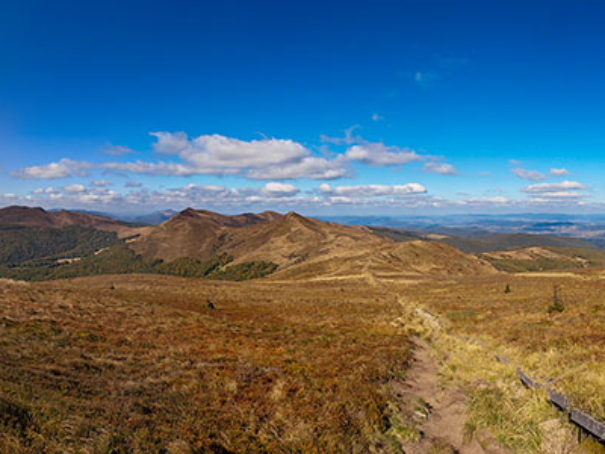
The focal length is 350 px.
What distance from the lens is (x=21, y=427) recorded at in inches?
306

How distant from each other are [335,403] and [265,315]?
1165 inches

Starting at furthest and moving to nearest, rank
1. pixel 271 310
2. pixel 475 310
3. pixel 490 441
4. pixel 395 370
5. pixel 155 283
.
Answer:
pixel 155 283
pixel 271 310
pixel 475 310
pixel 395 370
pixel 490 441

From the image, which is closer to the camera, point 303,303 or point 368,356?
point 368,356

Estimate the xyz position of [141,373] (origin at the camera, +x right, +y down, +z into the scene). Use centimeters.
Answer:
(-691, 629, 1513)

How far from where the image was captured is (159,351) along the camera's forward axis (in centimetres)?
1962

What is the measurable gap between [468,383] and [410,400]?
11.2ft

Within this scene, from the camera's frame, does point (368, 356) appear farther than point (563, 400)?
Yes

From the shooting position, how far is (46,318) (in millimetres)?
23560

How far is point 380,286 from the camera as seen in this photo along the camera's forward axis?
79475mm

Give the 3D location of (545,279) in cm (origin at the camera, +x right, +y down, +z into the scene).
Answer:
(5022, 1096, 7311)

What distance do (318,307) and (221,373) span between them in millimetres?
31732

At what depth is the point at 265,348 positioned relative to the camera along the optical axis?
22795 mm

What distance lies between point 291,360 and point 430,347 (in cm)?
1176

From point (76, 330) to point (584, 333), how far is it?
98.8ft

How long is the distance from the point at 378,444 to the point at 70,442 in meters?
8.10

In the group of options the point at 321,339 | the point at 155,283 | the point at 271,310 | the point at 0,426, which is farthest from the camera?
the point at 155,283

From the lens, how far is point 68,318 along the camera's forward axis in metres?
25.2

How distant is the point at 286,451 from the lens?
9.65m

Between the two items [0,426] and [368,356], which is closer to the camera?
[0,426]

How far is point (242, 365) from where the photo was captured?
1780cm

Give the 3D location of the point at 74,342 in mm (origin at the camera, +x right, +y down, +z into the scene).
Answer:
(-12467, 6377, 19327)

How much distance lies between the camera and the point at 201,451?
8815 millimetres
